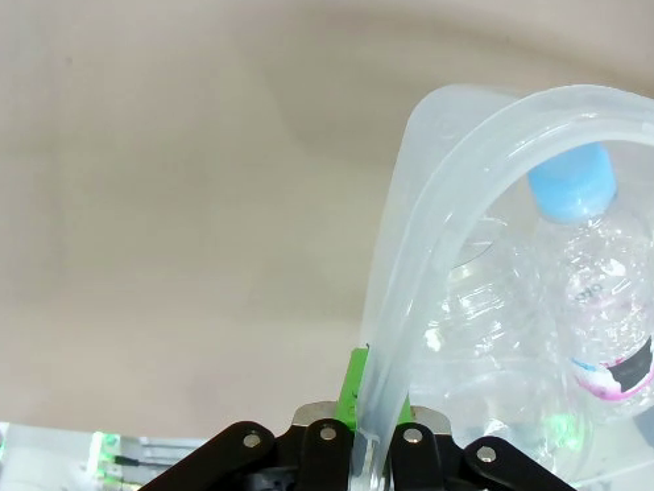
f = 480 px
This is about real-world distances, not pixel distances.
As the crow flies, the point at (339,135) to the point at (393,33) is 0.07 meters.
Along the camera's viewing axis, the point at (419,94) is 0.29 meters out.
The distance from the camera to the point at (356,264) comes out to 0.34 meters.
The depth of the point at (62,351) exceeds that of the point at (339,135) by 0.06 meters.
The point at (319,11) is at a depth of 0.26 meters.
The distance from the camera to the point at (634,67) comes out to 0.29 meters.
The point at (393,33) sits 0.27 meters from the camera.
